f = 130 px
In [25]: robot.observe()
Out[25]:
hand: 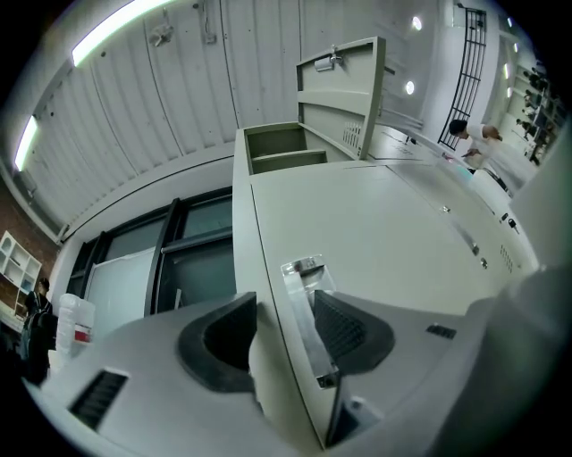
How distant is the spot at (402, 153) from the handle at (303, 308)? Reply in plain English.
Straight-line distance, the handle at (303, 308) to the spot at (402, 153): 0.501 m.
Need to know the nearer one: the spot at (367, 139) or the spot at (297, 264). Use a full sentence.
Of the two, the spot at (367, 139) and the spot at (297, 264), the one nearest the camera is the spot at (297, 264).
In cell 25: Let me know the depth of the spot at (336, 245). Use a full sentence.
The distance between the lens and the spot at (336, 245) is 0.133 m.
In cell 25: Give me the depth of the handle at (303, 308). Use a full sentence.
The handle at (303, 308) lies at roughly 0.103 m from the camera.
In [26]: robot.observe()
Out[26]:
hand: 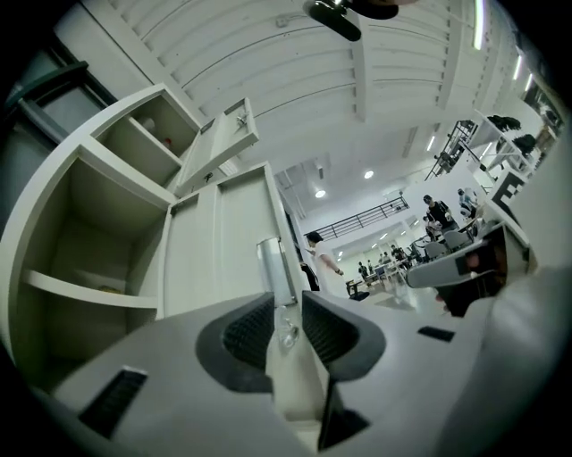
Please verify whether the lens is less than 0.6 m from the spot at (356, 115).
Nope
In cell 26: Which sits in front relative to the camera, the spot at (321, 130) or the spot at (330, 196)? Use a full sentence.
Out of the spot at (321, 130) and the spot at (330, 196), closest to the camera is the spot at (321, 130).
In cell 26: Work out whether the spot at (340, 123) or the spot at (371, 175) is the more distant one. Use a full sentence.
Of the spot at (340, 123) and the spot at (371, 175), the one sitting further away is the spot at (371, 175).
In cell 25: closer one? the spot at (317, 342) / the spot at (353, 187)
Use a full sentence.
Of the spot at (353, 187) and the spot at (317, 342), the one nearer the lens is the spot at (317, 342).
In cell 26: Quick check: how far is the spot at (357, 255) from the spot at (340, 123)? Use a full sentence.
Measured in 3D, the distance from the spot at (357, 255) to the spot at (340, 123) is 5.921 m.
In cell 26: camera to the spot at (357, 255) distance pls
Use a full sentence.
The distance from the camera to the spot at (357, 255) is 6.017 m.
